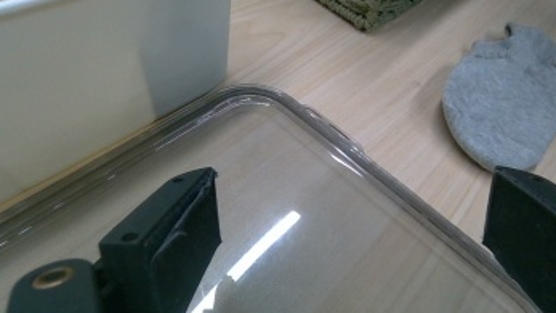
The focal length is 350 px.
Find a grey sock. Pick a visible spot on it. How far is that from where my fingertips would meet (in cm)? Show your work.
Where the fingertips would meet: at (351, 183), depth ≈ 11.2 cm
Grey sock: at (513, 85), depth ≈ 23.7 cm
Forward = object depth - fingertip depth = 23.7 - 11.2 = 12.5 cm
Right of the fingertips ≈ 12.4 cm
Down from the fingertips ≈ -6.0 cm
Distance = √(forward² + right² + down²) = √(12.5² + 12.4² + (-6.0)²) = 18.6 cm
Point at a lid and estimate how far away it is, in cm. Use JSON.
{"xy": [345, 275], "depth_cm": 14.5}
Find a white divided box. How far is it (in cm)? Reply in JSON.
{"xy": [103, 47], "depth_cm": 11.8}
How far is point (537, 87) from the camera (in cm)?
24.5
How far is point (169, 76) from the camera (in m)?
0.152
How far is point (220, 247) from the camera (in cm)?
14.2
